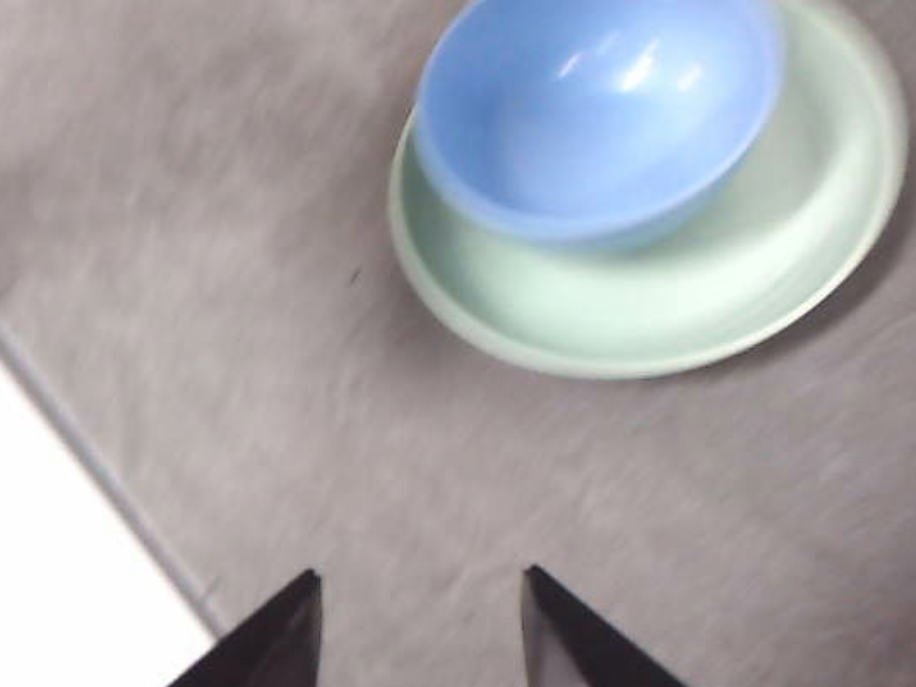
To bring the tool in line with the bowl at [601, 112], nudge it right.
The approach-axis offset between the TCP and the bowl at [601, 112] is 0.270 m.
